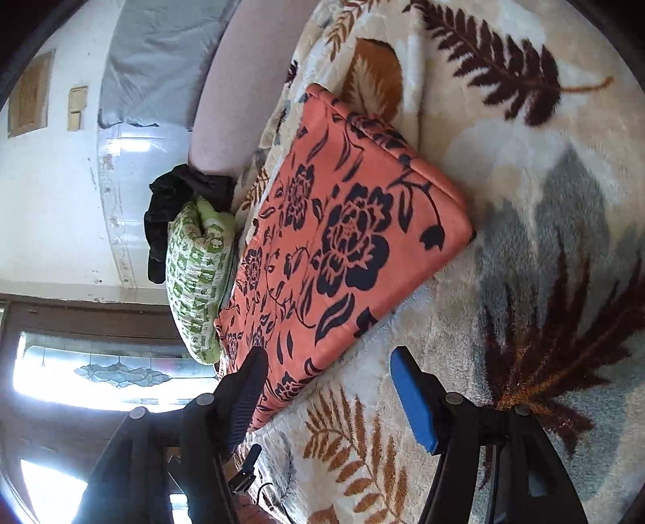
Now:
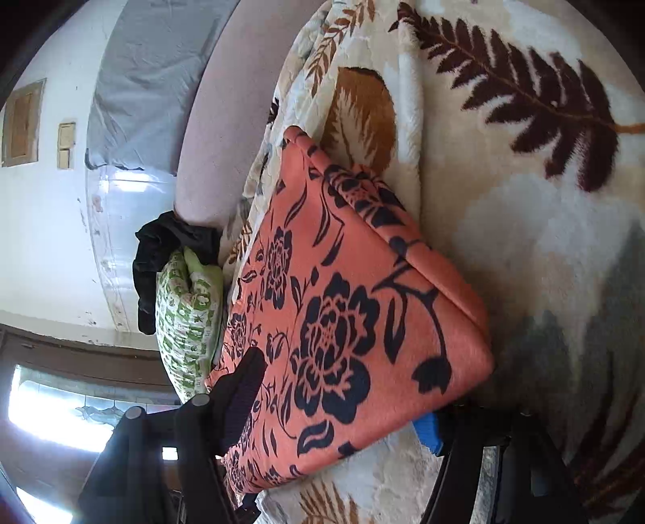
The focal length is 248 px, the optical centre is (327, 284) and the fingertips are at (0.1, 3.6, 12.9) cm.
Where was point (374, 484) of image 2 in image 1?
[380, 374]
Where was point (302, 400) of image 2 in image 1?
[326, 284]
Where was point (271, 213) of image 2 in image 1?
[292, 155]
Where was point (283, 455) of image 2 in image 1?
[299, 353]
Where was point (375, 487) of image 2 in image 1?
[381, 377]
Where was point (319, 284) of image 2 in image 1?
[340, 195]
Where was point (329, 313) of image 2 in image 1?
[350, 213]
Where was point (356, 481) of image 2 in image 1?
[363, 376]
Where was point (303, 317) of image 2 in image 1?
[324, 225]
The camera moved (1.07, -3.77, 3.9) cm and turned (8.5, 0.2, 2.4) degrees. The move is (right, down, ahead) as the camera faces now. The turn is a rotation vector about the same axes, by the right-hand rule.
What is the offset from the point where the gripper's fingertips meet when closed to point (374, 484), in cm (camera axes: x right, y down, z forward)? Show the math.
Match in image 1: (380, 374)
Lens distortion: too large to triangulate
Depth ~ 11.2 cm
Right of the camera ~ 2.9 cm
Down from the camera ~ 12.1 cm
From the fingertips = (right, down, depth) - fingertips = (2.9, 12.1, 11.2) - (0.1, 3.6, 12.9) = (2.8, 8.5, -1.7) cm
Between the fingers? no
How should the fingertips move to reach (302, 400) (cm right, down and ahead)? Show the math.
Match in image 1: (326, 284)
Lens distortion: too large to triangulate
Depth ~ 13.3 cm
Right of the camera ~ -1.4 cm
Down from the camera ~ 6.8 cm
From the fingertips = (right, down, depth) - fingertips = (-1.4, 6.8, 13.3) - (0.1, 3.6, 12.9) = (-1.5, 3.2, 0.4) cm
Between the fingers? no
